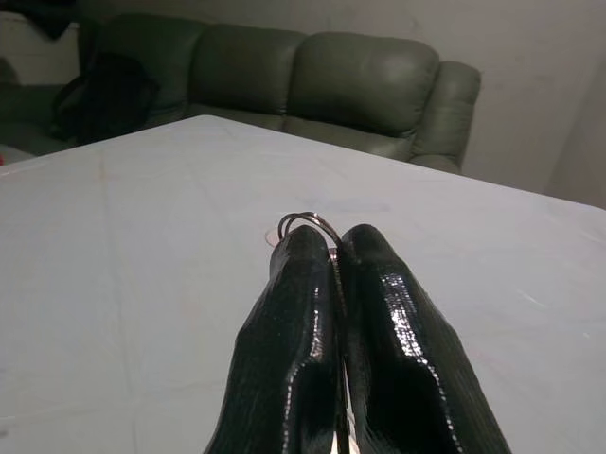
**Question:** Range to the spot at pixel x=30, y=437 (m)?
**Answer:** 0.182 m

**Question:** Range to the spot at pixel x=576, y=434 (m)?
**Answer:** 0.217 m

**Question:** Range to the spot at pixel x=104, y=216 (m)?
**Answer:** 0.381 m

